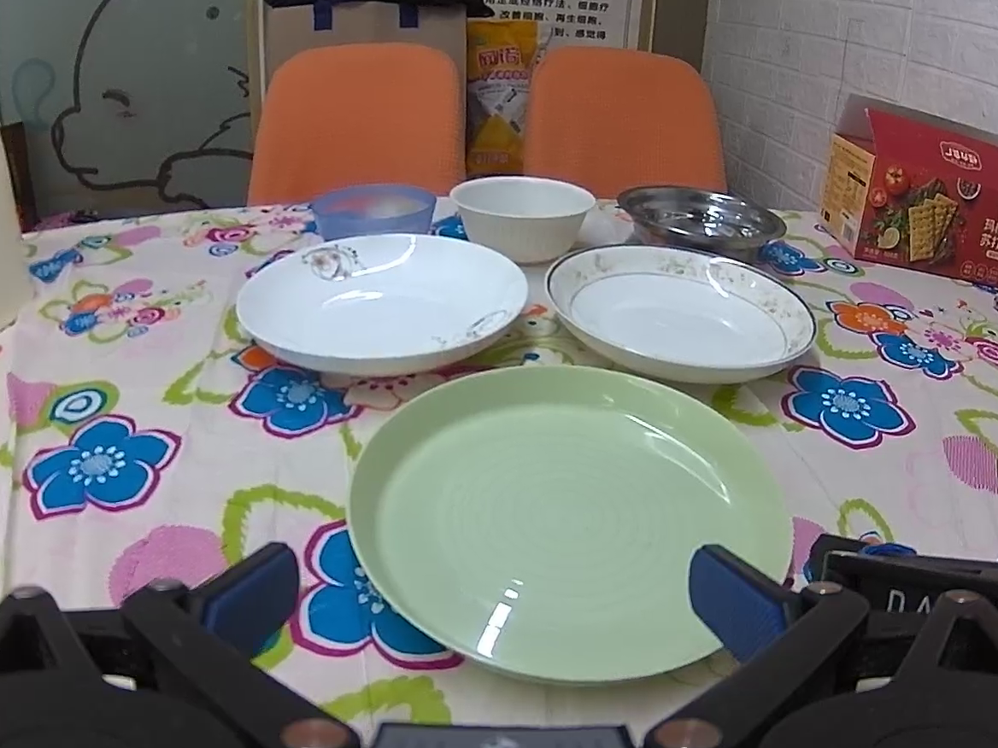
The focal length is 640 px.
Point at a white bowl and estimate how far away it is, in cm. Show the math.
Location: (530, 219)
Edge pixels: (462, 219), (584, 219)
Apparent size = 584 − 462 = 122 px
Real size ≈ 8.9 cm
Distance = focal length × real size / apparent size = 640 × 8.9 / 122 = 46.7 cm
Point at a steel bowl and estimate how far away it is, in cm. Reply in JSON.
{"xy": [706, 215], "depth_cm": 52.2}
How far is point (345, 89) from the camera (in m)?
0.927
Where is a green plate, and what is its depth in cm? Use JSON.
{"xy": [530, 516], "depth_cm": 26.1}
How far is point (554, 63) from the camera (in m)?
0.971
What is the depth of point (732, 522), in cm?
25.9
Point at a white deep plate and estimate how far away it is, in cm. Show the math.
Location: (392, 304)
Edge pixels: (239, 318), (526, 293)
Apparent size = √((526 − 239)² + (318 − 293)²) = 288 px
Real size ≈ 17.1 cm
Distance = focal length × real size / apparent size = 640 × 17.1 / 288 = 38.0 cm
